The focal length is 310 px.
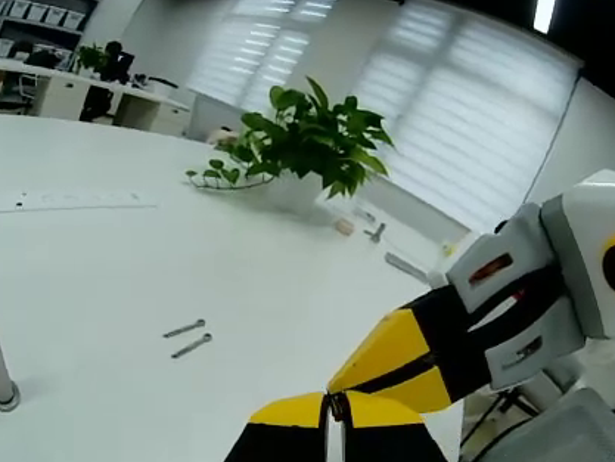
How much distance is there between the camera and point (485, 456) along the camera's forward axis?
220mm

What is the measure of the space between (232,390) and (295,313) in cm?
17.3

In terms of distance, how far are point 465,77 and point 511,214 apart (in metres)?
1.176

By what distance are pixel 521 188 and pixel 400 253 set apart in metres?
1.623

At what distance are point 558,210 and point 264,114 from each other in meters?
3.224

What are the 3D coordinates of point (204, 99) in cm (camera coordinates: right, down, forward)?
(-56.8, -72.2, 153.7)

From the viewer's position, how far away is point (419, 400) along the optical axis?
0.358 ft

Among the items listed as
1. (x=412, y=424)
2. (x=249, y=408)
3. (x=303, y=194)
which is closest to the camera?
(x=412, y=424)

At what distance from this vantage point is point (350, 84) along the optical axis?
258.3cm

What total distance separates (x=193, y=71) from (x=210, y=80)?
0.450 m

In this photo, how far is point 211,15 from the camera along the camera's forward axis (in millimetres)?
3607

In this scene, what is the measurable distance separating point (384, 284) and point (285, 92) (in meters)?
0.555

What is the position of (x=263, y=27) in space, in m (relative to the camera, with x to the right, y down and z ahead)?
(-0.563, -2.432, 3.125)

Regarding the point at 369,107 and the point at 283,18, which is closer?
the point at 369,107

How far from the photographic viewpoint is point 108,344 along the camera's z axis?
210 mm

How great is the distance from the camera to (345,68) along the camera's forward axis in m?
2.603

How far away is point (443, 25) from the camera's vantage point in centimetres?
215.6

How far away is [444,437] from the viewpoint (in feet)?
0.886

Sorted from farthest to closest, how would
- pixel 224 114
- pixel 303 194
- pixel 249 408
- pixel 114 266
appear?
pixel 224 114, pixel 303 194, pixel 114 266, pixel 249 408

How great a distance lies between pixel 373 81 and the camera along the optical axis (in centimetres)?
248.0

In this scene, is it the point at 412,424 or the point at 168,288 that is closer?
the point at 412,424

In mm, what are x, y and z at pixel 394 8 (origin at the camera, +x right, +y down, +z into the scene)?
(780, -2175, 2365)

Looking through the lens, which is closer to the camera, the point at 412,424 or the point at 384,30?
the point at 412,424
